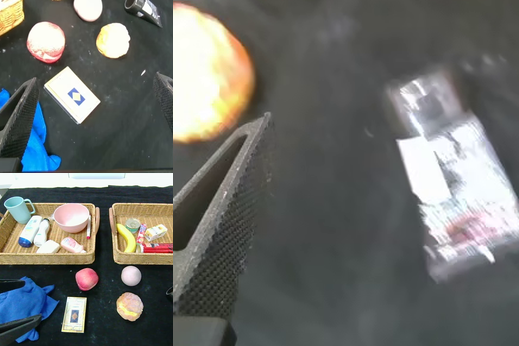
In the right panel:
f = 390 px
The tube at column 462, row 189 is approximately 0.05 meters in width.
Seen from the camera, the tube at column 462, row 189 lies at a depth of 0.23 meters.
